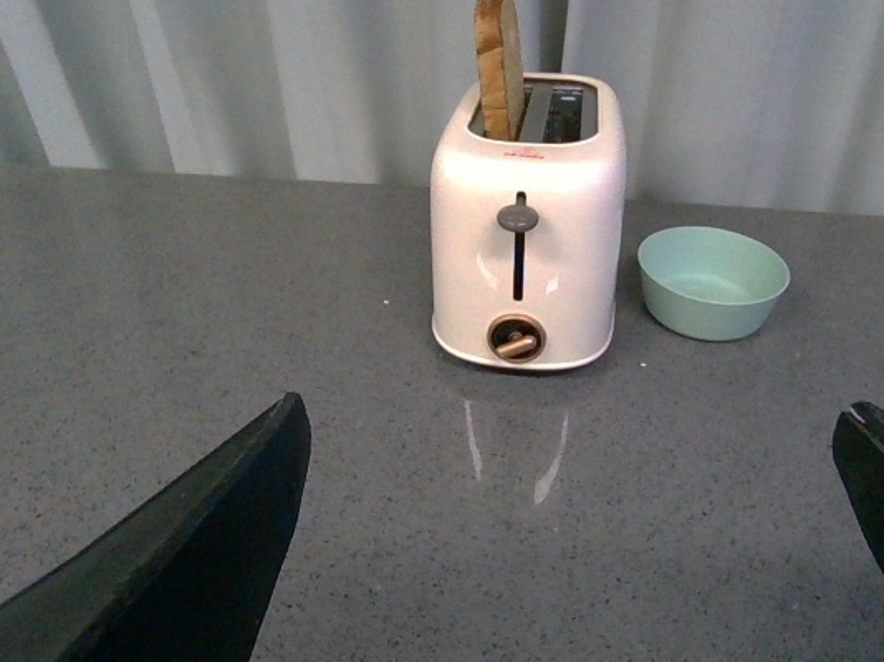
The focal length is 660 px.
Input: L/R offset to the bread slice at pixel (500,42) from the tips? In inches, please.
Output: left by 0.5 inches
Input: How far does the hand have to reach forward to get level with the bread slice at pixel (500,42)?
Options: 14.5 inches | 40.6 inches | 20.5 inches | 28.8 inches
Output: 14.5 inches
